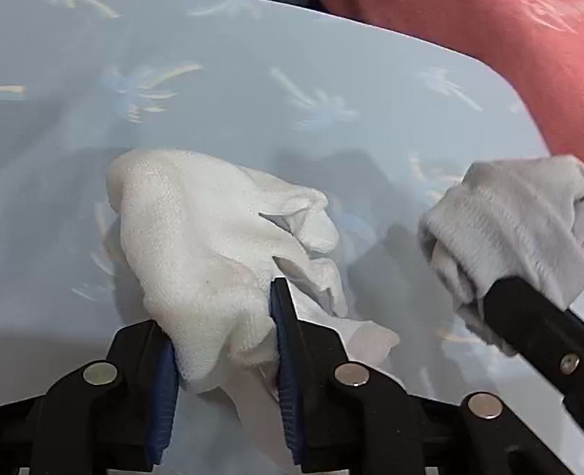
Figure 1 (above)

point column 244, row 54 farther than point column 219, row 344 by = 0.132 meters
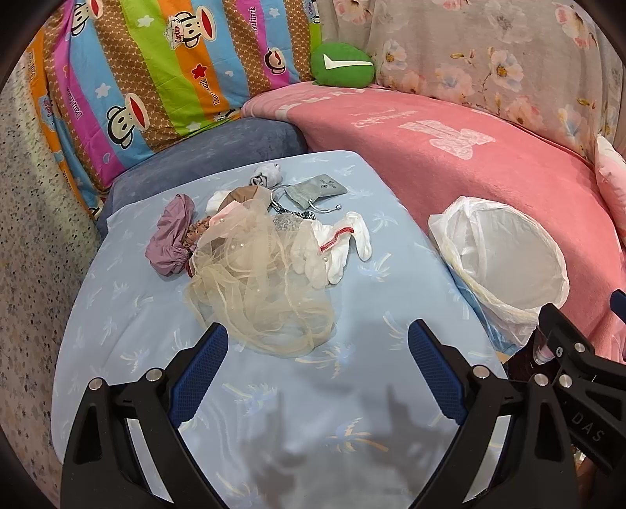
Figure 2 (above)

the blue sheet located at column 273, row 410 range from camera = 0.187 meters
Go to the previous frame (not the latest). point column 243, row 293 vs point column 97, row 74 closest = point column 243, row 293
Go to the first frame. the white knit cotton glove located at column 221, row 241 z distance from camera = 0.114 meters
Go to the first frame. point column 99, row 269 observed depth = 0.156 meters
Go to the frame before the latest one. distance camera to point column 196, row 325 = 0.097 meters
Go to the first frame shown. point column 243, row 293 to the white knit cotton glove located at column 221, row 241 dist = 0.017 meters
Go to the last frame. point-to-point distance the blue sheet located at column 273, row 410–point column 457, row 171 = 0.498 meters
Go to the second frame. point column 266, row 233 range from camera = 0.284 meters
